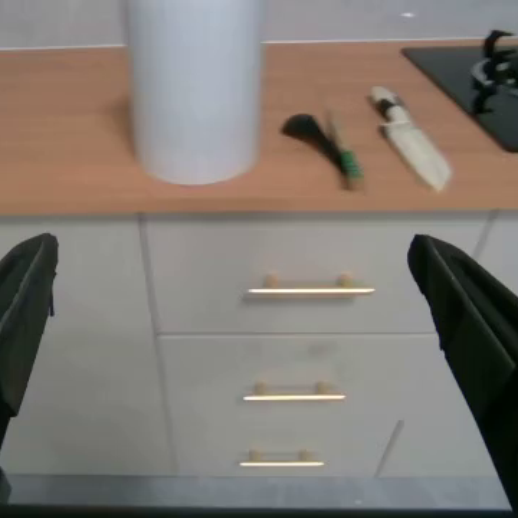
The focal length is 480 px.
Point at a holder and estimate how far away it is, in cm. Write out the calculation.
Location: (192, 87)
Endpoints: (131, 92), (259, 92)
Apparent size = 259 − 131 = 128 px
Actual size ≈ 12.7 cm
Distance = focal length × actual size / apparent size = 480 × 12.7 / 128 = 47.6 cm
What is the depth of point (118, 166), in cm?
53.7
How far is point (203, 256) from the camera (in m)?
0.55
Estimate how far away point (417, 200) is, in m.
0.48
